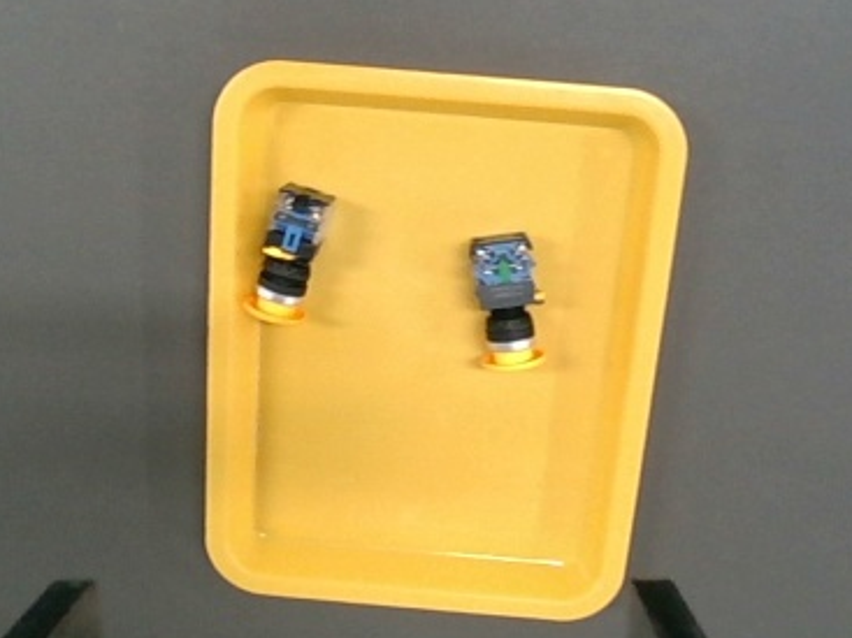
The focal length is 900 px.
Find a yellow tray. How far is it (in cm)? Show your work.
Location: (386, 472)
Opposite edges: (411, 607), (455, 75)
Size in the image = sqrt((455 - 411)**2 + (607 - 75)**2) = 534 px
Actual size ~ 33.3 cm
Distance = focal length * actual size / size in the image = 900 * 33.3 / 534 = 56.1 cm
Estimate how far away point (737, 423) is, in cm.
56.3
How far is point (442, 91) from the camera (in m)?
0.497
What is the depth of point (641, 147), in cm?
51.4
